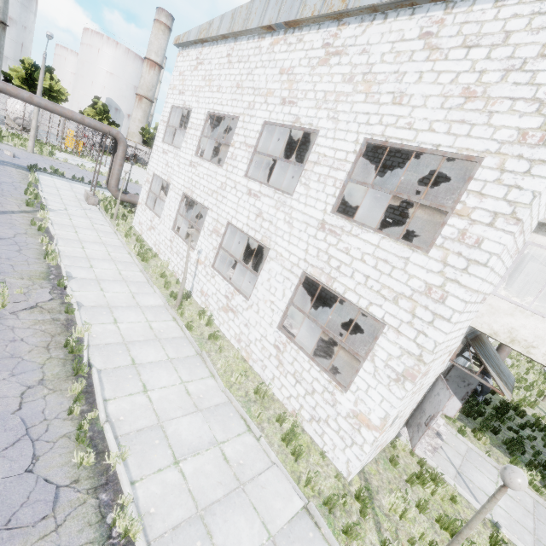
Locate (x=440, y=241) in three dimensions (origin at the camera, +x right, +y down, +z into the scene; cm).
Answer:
(360, -67, 586)

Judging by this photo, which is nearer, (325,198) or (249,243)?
(325,198)

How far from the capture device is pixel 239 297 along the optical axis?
10.3 m

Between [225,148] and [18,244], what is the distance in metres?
13.9

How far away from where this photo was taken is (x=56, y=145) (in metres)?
34.3

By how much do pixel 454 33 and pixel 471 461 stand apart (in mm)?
12707

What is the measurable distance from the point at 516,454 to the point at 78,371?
16.1 m

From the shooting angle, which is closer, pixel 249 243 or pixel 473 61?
pixel 473 61

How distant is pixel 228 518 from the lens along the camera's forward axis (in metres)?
5.07

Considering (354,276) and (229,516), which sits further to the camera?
(354,276)

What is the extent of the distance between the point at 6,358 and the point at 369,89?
437 inches

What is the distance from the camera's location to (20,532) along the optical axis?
12.8 feet

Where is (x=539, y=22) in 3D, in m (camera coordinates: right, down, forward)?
(4.92, -4.63, 5.04)

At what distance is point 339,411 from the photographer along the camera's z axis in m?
7.12

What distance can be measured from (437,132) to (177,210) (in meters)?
12.0

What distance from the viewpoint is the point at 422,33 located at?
255 inches

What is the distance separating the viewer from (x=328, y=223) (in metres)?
7.85

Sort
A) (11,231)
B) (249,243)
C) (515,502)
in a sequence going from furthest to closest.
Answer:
(249,243) → (11,231) → (515,502)

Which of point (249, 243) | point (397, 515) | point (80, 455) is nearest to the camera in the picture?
point (80, 455)

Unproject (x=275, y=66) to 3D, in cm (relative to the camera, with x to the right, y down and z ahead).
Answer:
(11, -749, 993)

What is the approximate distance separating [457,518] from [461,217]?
7.72 m

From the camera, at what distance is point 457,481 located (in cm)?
834

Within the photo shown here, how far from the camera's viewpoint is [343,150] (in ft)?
25.2
